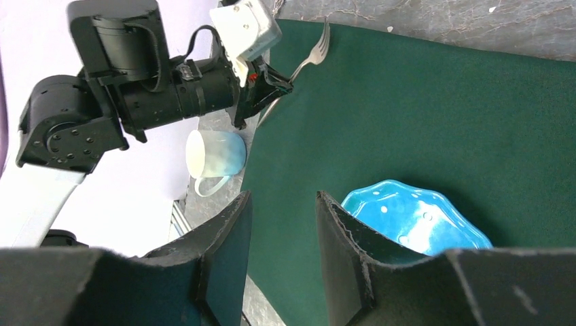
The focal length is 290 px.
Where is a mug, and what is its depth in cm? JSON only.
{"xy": [214, 147], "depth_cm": 52.2}
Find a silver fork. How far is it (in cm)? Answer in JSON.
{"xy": [318, 52], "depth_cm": 39.0}
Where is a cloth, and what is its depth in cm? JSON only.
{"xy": [445, 118], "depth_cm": 27.4}
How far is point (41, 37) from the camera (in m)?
0.567
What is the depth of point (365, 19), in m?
0.350
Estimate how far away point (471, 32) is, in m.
0.263
